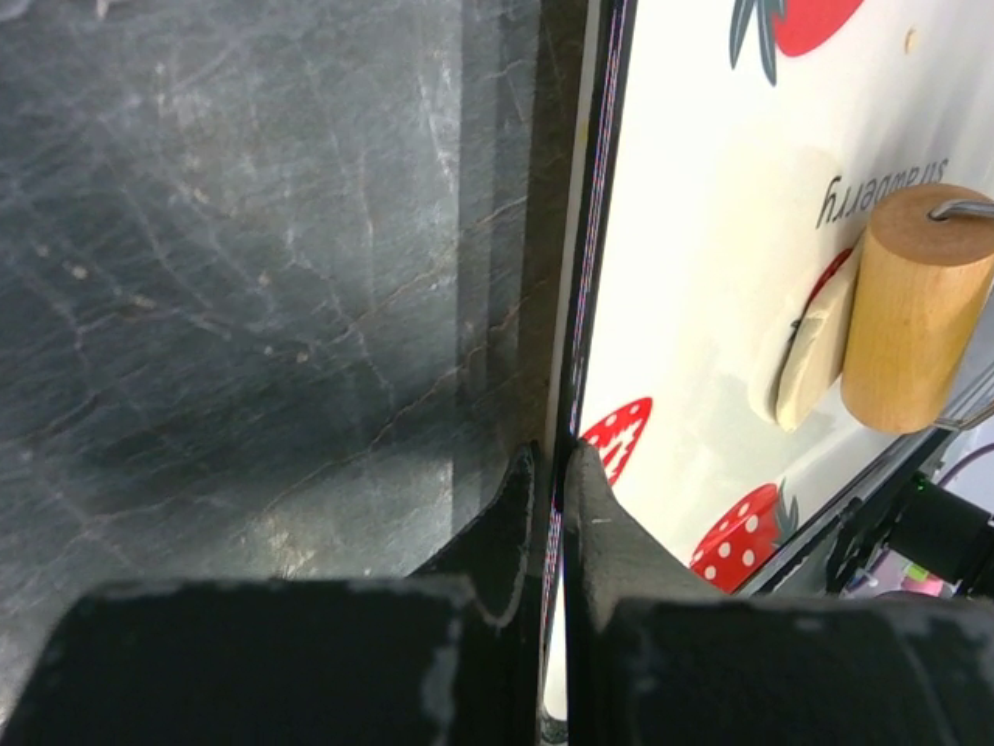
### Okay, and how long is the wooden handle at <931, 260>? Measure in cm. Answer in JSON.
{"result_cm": 9.2}

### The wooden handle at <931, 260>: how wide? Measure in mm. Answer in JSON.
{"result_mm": 39}

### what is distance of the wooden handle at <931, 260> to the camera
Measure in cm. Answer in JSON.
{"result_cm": 20.8}

